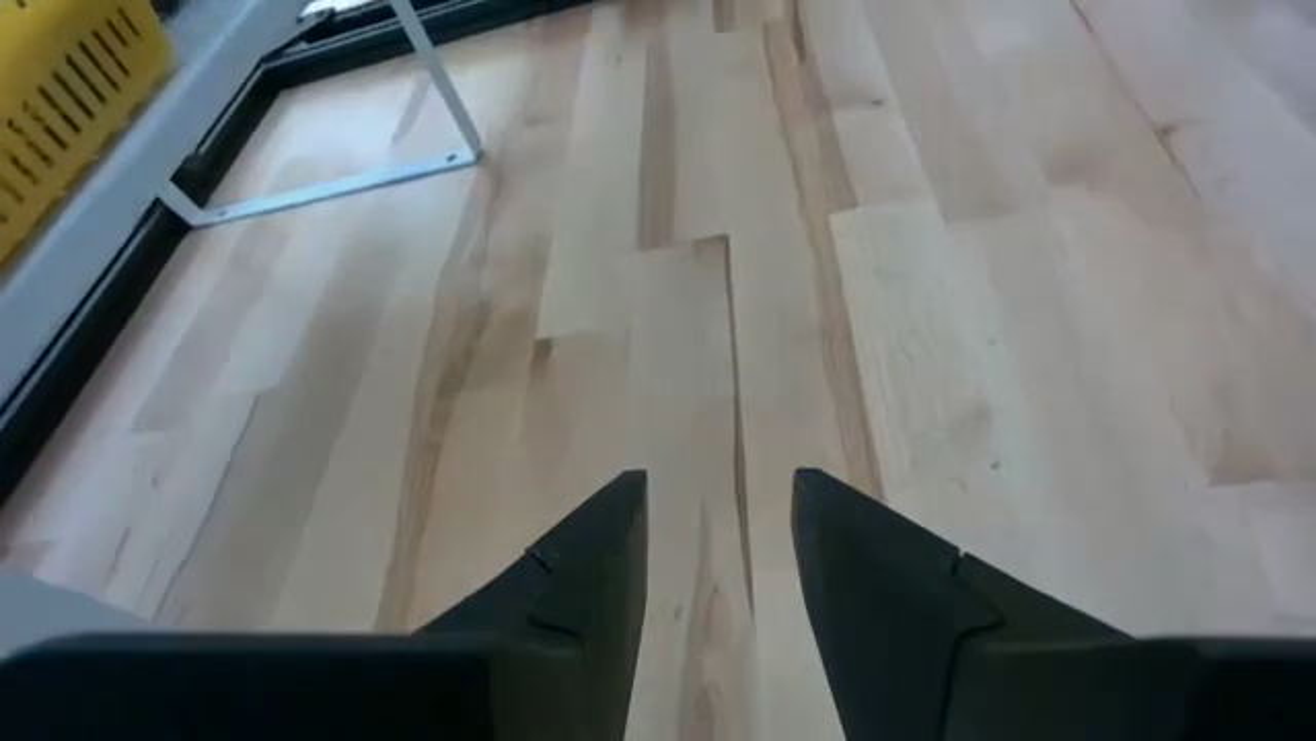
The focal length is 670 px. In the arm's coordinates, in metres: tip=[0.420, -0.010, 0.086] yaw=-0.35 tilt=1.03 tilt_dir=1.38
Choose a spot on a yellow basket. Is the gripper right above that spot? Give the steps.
Yellow basket: pixel (85, 48)
Where the gripper would land: (793, 660)
Error right in the image: about -0.153 m
Error up in the image: about 0.123 m
Image right, in the arm's axes = (cos(yaw), sin(yaw)) = (cos(-0.35), sin(-0.35)) = (0.939, -0.343)
Image up, in the arm's axes = (-sin(yaw), cos(yaw)) = (0.343, 0.939)
Move = error right * image right + error up * image up = -0.153 * (0.939, -0.343) + 0.123 * (0.343, 0.939) = (-0.101, 0.168) m
Target = tip + move = (0.420, -0.010) + (-0.101, 0.168) = (0.319, 0.158) m
Length of the move = sqrt((-0.101)^2 + 0.168^2) = 0.196 m
Lined up (within 0.02 m)? 0.196 >= 0.02, so no
